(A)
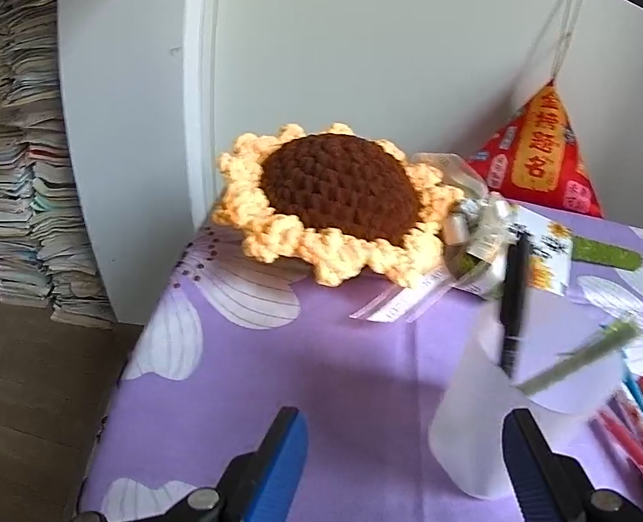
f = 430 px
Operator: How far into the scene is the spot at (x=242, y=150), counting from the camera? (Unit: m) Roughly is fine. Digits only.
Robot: 0.38
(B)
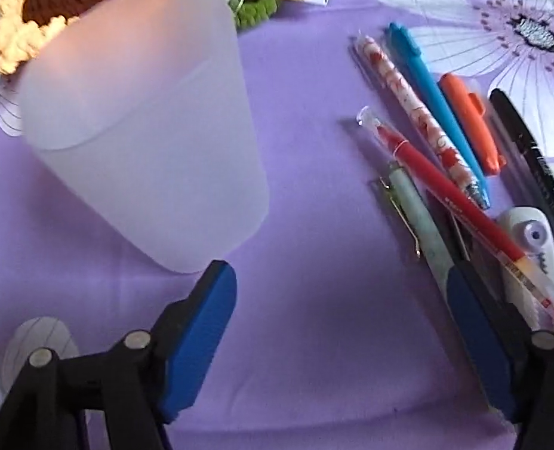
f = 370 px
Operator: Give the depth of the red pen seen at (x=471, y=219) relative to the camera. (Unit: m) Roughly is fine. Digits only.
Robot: 0.13
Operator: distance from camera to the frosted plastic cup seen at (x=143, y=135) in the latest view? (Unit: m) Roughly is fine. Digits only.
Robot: 0.08
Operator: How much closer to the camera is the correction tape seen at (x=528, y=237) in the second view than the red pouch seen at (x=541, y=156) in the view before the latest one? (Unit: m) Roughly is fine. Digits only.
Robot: 0.37
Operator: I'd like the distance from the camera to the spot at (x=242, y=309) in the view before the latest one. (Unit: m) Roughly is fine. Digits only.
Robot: 0.30
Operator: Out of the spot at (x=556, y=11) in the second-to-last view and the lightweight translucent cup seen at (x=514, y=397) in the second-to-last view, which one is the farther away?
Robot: spot at (x=556, y=11) in the second-to-last view
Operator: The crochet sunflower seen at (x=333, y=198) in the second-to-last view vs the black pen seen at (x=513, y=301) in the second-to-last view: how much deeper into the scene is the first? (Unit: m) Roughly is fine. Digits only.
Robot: 0.15
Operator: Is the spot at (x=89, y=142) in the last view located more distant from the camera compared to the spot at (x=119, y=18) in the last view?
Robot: no
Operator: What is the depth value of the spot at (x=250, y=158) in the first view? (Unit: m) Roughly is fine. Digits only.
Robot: 0.36
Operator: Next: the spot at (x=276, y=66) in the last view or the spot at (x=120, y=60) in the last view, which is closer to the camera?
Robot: spot at (x=120, y=60) in the last view
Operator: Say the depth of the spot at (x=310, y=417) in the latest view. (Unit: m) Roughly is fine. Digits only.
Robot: 0.13
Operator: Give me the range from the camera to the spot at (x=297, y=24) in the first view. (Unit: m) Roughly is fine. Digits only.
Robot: 0.55
